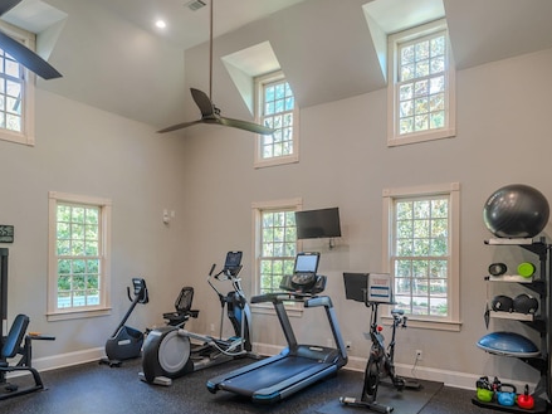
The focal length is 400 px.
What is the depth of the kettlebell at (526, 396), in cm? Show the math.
Opposite edges: (525, 385), (525, 410)
Real size ≈ 27.2 cm
Size in pixels = 410 − 385 = 25 px
Depth = focal length × real size / size in pixels = 400 × 27.2 / 25 = 435.2 cm
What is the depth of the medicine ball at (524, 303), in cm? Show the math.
Opposite edges: (513, 303), (538, 303)
Real size ≈ 28.2 cm
Size in pixels = 538 − 513 = 25 px
Depth = focal length × real size / size in pixels = 400 × 28.2 / 25 = 451.2 cm
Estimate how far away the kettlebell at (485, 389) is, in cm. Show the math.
Opposite edges: (484, 376), (484, 403)
Real size ≈ 30.8 cm
Size in pixels = 403 − 376 = 27 px
Depth = focal length × real size / size in pixels = 400 × 30.8 / 27 = 456.3 cm
